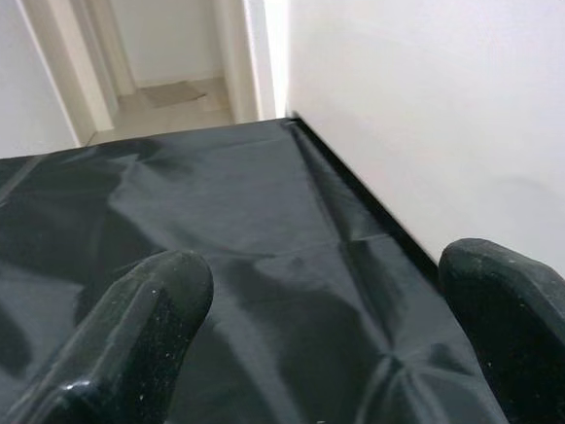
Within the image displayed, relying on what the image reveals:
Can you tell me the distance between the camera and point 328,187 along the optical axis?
38.0 cm

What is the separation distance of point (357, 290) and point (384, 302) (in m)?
0.02

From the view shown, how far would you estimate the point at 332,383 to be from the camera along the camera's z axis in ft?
0.65

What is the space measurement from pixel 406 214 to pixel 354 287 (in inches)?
3.33

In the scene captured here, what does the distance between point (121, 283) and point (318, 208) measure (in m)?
0.28

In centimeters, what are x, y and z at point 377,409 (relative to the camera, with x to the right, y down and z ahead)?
(4.6, 9.5, 18.6)

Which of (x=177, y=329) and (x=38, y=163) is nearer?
(x=177, y=329)

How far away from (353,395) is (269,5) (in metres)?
0.60

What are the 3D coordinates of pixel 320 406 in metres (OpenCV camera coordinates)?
(0.018, 0.094, 0.189)

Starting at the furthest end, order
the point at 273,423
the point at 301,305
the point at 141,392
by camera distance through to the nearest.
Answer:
the point at 301,305, the point at 273,423, the point at 141,392

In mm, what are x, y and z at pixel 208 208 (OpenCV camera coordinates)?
(-67, -3, 361)

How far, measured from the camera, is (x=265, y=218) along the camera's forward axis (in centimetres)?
34.0

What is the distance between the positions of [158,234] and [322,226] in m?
0.14

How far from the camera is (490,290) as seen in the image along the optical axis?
0.258 ft

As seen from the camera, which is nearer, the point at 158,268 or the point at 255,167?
the point at 158,268

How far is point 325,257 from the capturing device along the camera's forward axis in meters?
0.29

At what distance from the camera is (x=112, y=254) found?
12.38 inches

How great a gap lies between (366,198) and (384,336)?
0.16m

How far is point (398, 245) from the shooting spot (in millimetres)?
295

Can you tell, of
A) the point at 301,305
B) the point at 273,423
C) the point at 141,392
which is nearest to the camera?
the point at 141,392

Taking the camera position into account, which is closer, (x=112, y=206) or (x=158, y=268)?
(x=158, y=268)

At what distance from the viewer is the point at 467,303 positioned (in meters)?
0.09

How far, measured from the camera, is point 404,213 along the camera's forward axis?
1.017 ft
